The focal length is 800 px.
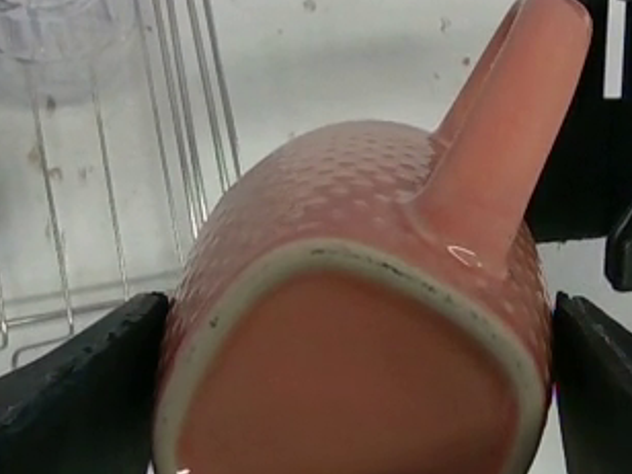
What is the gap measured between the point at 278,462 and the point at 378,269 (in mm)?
33

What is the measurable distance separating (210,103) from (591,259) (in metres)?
0.269

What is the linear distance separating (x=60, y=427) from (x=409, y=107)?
0.427 metres

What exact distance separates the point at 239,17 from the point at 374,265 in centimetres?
40.5

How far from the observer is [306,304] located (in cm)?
11.0

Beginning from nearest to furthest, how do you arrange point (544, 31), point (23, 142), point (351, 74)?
point (544, 31) → point (23, 142) → point (351, 74)

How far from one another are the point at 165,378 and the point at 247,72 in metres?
0.382

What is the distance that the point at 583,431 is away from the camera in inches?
4.65

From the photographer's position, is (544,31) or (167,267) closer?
(544,31)

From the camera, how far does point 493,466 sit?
0.376 ft

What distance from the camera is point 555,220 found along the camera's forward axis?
0.263m

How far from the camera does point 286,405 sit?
0.115 metres

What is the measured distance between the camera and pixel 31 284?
447mm

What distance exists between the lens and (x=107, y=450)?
4.63 inches

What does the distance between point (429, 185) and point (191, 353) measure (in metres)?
0.042

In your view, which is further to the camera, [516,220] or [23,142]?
[23,142]

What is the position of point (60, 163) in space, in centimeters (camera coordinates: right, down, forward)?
(-13.9, -4.1, 45.5)

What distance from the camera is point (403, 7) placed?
0.509 m

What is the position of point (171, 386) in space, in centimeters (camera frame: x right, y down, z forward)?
(-2.0, 2.1, 11.8)

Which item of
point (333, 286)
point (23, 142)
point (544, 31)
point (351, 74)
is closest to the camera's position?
point (333, 286)

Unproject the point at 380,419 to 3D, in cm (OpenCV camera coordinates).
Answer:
(0.9, 2.6, 11.4)

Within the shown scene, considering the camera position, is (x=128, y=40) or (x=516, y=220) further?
(x=128, y=40)

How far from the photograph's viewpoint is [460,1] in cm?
51.9
